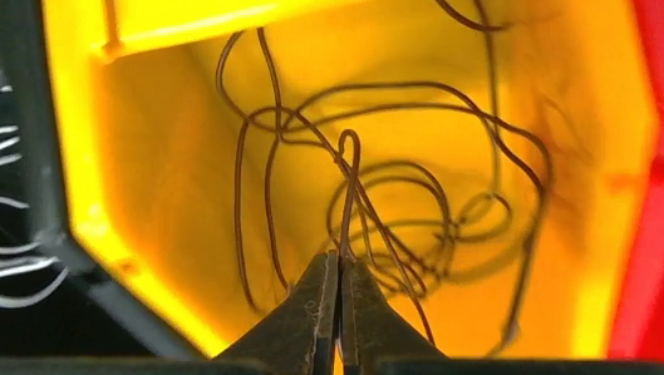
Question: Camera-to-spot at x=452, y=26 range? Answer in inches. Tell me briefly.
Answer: 6.6 in or so.

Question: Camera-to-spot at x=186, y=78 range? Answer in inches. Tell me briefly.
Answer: 6.5 in or so.

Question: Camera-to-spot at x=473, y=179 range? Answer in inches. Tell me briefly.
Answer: 8.3 in or so.

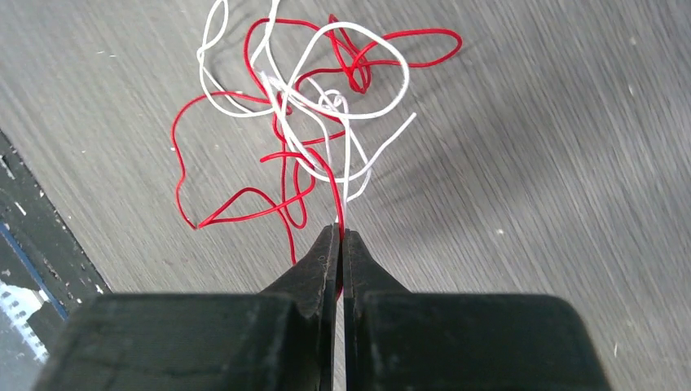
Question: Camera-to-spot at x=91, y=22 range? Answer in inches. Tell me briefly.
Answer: 8.8 in or so.

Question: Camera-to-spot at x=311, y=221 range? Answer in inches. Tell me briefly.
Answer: 8.9 in or so.

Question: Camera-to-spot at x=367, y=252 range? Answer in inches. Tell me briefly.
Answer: 4.5 in or so.

